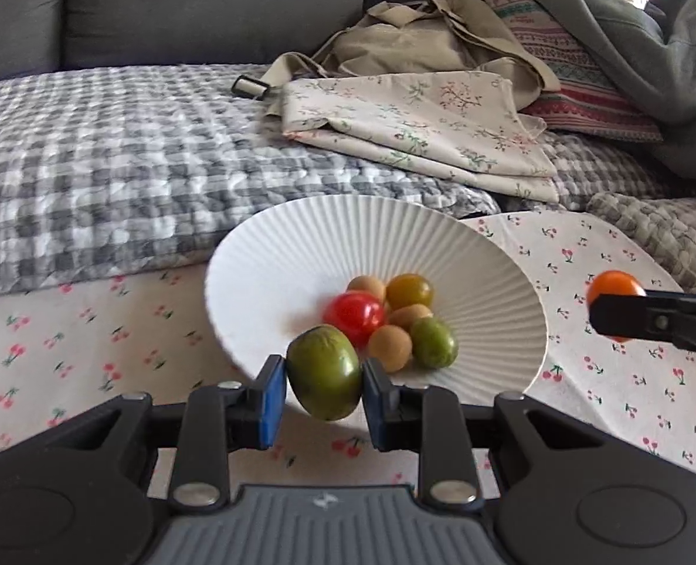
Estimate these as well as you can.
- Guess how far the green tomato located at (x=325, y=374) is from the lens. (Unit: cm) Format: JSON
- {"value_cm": 14.1}
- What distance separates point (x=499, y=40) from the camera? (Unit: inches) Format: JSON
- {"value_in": 22.4}
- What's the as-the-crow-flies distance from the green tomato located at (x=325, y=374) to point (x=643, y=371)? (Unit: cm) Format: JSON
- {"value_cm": 28.6}
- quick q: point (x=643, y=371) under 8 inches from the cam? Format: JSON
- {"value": false}
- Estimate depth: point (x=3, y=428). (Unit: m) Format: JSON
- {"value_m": 0.181}
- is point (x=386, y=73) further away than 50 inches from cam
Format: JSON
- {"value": false}
